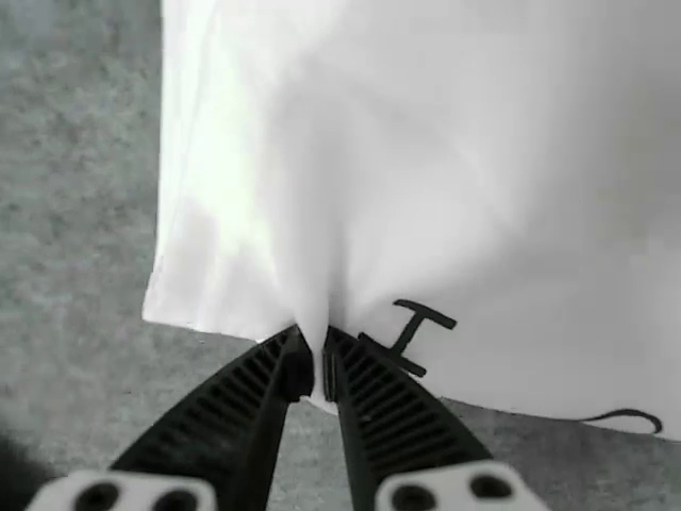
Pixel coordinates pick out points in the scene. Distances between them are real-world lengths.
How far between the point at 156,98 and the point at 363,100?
0.045 meters

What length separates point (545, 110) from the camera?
103 millimetres

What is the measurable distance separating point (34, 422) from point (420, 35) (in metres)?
0.176

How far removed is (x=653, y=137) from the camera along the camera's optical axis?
106 millimetres

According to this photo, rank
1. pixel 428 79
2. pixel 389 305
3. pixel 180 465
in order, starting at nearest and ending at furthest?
pixel 180 465
pixel 428 79
pixel 389 305

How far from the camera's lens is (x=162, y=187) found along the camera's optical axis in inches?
4.62

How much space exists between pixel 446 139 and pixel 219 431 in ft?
0.248

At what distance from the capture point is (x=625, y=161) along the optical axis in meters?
0.109

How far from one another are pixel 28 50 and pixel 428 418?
0.359 feet

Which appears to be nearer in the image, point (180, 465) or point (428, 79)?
point (180, 465)

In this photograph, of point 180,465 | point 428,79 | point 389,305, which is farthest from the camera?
point 389,305

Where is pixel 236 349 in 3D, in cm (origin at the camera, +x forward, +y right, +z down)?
(14.8, -2.8, 3.0)

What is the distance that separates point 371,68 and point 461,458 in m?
0.075

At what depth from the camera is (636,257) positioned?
0.121 metres

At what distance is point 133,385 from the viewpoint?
0.520 ft

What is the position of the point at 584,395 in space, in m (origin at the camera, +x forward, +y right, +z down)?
(0.146, 0.076, 0.043)

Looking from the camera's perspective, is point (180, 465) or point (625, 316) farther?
point (625, 316)

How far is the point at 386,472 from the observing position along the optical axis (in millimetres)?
79

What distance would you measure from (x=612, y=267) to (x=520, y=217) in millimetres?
29

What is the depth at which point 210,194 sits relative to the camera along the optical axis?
115 millimetres

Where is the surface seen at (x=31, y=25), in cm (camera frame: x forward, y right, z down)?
(9.8, -6.0, -4.6)

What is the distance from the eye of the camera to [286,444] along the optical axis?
175mm

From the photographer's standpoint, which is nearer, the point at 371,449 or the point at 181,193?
the point at 371,449
